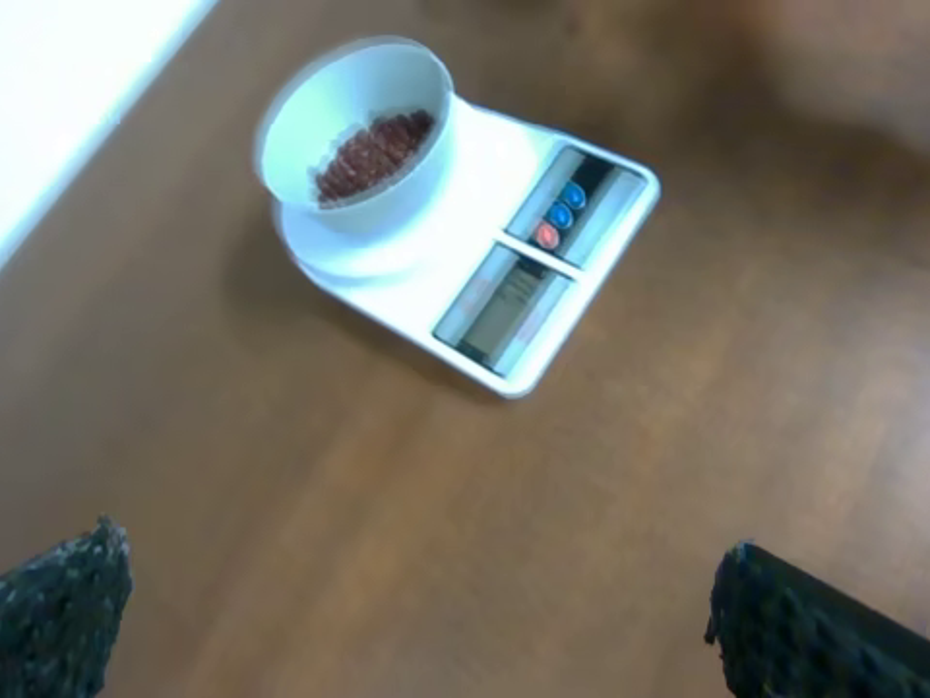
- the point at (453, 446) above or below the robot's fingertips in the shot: above
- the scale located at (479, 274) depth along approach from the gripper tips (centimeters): 26.9
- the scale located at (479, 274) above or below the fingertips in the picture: above
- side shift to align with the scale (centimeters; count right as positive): 2.7
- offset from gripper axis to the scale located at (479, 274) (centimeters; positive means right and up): (2.7, -4.6)
